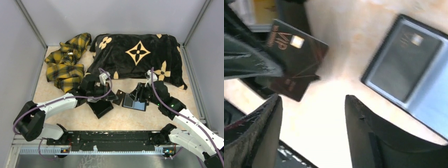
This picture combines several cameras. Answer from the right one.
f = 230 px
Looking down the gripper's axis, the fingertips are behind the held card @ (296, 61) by 6 cm.
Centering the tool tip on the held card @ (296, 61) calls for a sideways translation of 2 cm to the left.
